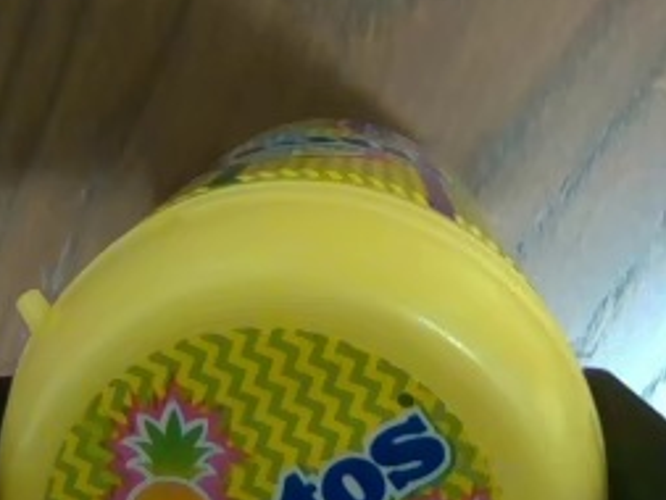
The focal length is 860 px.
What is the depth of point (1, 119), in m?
0.163
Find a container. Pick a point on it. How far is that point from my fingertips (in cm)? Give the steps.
Where the fingertips would meet: at (282, 445), depth ≈ 9.5 cm
Container: at (301, 438), depth ≈ 7.4 cm
Forward = object depth − fingertip depth = 7.4 − 9.5 = -2.1 cm
Right of the fingertips ≈ 0.2 cm
Down from the fingertips ≈ -0.8 cm
Total distance = √(forward² + right² + down²) = √((-2.1)² + 0.2² + (-0.8)²) = 2.3 cm
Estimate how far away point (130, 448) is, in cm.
7.5
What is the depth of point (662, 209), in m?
0.152
